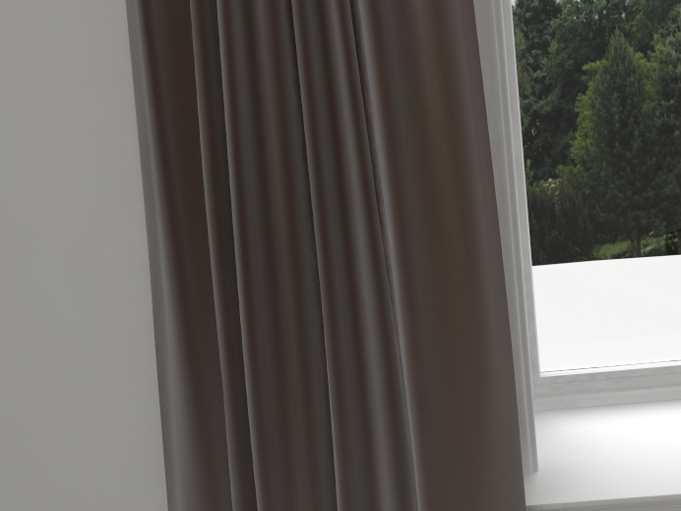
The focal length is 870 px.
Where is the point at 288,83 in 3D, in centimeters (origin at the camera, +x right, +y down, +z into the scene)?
(-7, -23, 116)

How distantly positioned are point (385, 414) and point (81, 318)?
50 centimetres

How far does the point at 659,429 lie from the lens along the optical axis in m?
1.51

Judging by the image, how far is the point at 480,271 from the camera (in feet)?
3.87

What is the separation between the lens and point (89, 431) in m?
1.38

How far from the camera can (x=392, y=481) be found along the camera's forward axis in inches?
47.4

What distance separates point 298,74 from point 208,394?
47 centimetres

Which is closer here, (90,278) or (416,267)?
(416,267)

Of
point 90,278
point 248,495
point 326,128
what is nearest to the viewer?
point 326,128

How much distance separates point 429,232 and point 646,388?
2.37 ft

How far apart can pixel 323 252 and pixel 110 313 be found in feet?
1.28

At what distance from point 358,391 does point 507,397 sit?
0.21m

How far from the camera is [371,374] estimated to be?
3.98 feet

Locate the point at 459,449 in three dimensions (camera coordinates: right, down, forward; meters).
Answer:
(0.16, 0.27, 1.20)

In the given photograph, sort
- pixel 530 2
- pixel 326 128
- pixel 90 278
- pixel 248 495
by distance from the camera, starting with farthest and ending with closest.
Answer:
pixel 530 2, pixel 90 278, pixel 248 495, pixel 326 128

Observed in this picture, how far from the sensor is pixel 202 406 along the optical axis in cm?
124

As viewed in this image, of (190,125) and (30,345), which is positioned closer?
(190,125)

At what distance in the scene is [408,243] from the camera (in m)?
1.16

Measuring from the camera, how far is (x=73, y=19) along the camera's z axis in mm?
1290

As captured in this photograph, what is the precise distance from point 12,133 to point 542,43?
94cm

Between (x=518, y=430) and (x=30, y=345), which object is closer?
(x=518, y=430)

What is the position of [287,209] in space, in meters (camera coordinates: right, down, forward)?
(-0.07, -0.06, 1.18)

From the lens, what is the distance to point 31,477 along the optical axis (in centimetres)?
139
